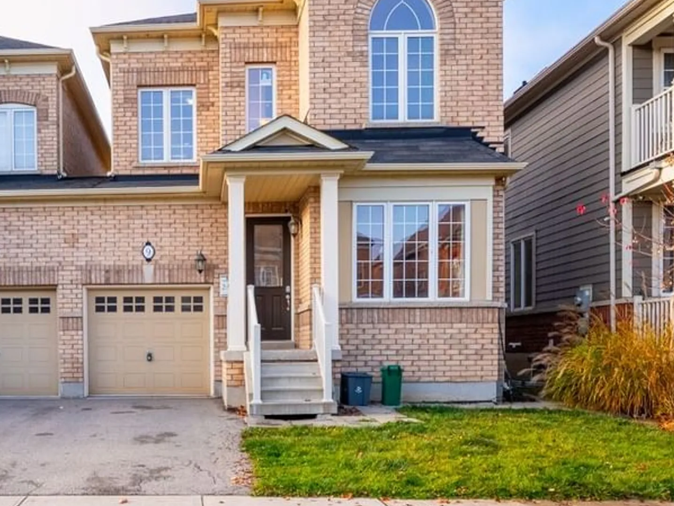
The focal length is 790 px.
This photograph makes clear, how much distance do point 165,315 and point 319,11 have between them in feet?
20.3

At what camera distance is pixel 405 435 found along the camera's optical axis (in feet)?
32.1

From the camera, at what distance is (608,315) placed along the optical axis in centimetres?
1640

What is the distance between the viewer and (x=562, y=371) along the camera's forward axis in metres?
13.7

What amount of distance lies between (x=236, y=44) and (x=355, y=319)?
6180 mm

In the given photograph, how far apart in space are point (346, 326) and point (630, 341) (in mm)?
4248

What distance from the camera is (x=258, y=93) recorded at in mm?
16426

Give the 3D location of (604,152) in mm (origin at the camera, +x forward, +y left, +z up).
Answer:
(17398, -5010, 1792)

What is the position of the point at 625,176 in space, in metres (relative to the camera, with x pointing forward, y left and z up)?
(16.50, -5.14, 1.25)

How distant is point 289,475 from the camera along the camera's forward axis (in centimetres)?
741

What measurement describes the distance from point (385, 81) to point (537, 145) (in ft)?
21.2

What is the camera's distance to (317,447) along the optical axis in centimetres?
894

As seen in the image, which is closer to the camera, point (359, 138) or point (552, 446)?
point (552, 446)

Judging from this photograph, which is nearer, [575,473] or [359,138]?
[575,473]

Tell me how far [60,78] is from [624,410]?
12.3 metres

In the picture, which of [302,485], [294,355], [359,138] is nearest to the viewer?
[302,485]

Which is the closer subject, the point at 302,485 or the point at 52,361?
the point at 302,485

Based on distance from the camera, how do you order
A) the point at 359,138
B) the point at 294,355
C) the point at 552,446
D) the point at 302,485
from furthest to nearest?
the point at 359,138, the point at 294,355, the point at 552,446, the point at 302,485

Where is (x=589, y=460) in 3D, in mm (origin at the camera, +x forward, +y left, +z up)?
(8452, -2478, -2153)

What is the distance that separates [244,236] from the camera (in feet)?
46.8

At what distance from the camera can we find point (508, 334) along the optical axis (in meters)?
20.8

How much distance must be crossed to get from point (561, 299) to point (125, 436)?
38.3 ft

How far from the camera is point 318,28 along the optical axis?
600 inches
